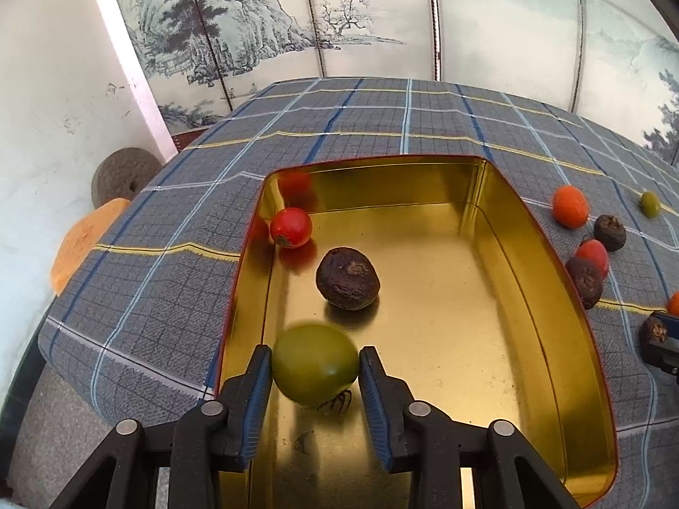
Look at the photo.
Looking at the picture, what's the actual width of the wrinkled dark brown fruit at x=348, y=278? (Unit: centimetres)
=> 3.9 centimetres
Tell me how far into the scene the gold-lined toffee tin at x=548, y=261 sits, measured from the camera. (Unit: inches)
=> 4.9 inches
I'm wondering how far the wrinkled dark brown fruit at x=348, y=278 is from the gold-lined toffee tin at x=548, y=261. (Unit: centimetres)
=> 12.1 centimetres
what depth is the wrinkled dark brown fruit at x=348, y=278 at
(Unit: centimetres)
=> 16.4 centimetres
